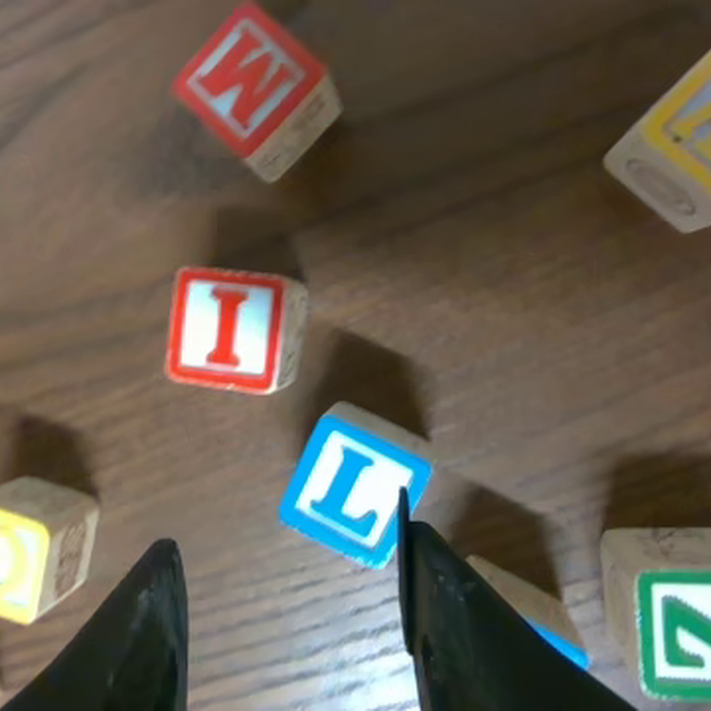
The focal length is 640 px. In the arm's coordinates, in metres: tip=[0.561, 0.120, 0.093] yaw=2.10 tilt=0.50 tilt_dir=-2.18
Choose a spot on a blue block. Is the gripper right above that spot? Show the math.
Blue block: pixel (356, 467)
Going straight down, the gripper lands at: (335, 499)
Gap right in the image: about 0.005 m
Gap up in the image: about 0.009 m
Image right, in the arm's axes = (cos(yaw), sin(yaw)) = (cos(2.10), sin(2.10)) = (-0.505, 0.863)
Image up, in the arm's axes = (-sin(yaw), cos(yaw)) = (-0.863, -0.505)
Move = gap right * image right + gap up * image up = 0.005 * (-0.505, 0.863) + 0.009 * (-0.863, -0.505) = (-0.010, 0.000) m
New position = tip + move = (0.561, 0.120) + (-0.010, 0.000) = (0.551, 0.120) m
Length of the move = sqrt((-0.010)^2 + 0.000^2) = 0.010 m
Lined up (within 0.02 m)? 0.010 < 0.02, so yes
